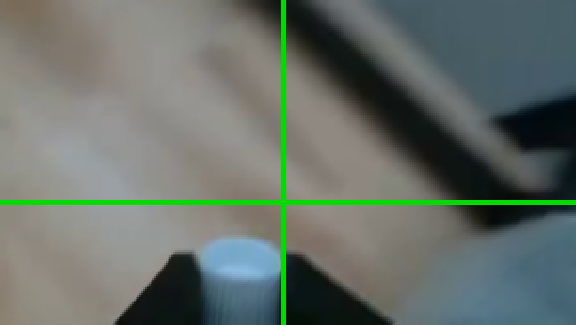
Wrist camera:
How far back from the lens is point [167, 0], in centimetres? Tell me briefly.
About 30.3 cm.
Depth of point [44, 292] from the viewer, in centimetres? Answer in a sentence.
The camera is 26.4 cm from point [44, 292].
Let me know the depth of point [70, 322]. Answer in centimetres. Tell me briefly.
Depth: 26.5 cm.
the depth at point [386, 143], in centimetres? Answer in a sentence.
Its depth is about 32.8 cm.
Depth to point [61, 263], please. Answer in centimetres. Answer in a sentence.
The camera is 26.8 cm from point [61, 263].
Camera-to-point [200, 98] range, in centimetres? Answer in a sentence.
I'd say 30.1 cm.
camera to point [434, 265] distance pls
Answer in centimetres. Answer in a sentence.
I'd say 32.4 cm.
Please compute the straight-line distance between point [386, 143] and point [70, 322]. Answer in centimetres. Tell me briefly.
Roughly 19.5 cm in a straight line.
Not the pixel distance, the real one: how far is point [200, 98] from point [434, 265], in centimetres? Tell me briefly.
Approximately 15.6 cm.
